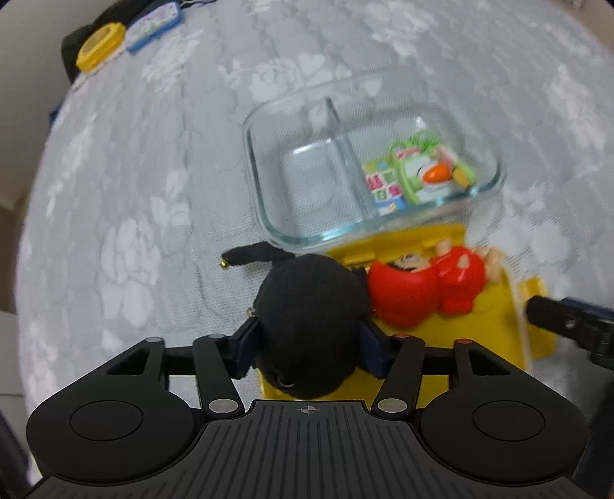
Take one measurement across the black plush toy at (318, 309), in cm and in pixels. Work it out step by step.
Actual span ≈ 5.3 cm
Endpoints: (262, 327), (367, 294)
Span in the image = √((367 - 262)² + (327 - 294)²) = 110 px
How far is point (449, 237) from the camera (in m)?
0.20
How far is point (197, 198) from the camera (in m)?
0.27
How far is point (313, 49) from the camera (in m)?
0.31
